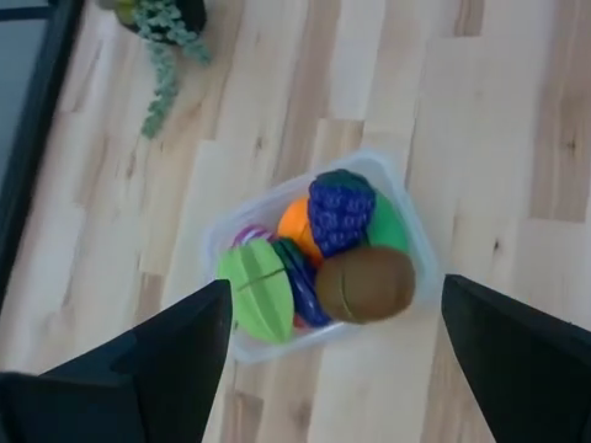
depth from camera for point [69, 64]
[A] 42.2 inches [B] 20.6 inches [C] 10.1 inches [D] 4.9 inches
[B]
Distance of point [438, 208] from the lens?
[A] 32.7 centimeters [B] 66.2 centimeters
[A]
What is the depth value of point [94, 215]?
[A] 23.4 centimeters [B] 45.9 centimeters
[B]
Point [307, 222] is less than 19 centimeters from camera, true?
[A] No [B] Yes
[A]
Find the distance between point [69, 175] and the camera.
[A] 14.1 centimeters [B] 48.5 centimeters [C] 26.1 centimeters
[B]
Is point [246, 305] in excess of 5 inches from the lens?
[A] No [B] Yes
[B]
